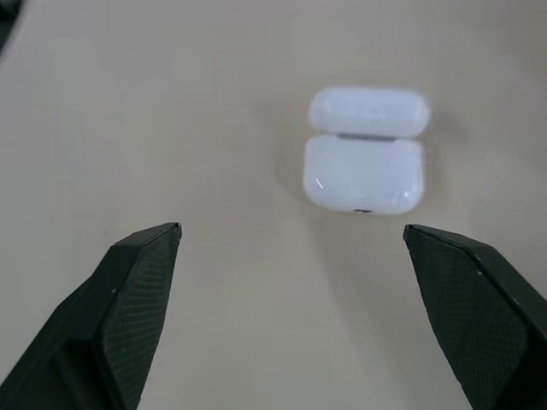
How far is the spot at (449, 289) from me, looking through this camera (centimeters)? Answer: 7.8 centimeters or so.
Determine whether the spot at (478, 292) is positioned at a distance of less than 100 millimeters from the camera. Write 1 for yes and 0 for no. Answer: 1
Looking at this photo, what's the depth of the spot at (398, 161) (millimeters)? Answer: Looks like 148 millimeters.
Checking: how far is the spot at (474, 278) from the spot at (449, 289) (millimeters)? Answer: That's roughly 10 millimeters.
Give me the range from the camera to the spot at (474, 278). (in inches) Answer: Its depth is about 2.7 inches.
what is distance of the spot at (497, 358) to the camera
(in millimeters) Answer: Approximately 62 millimeters.
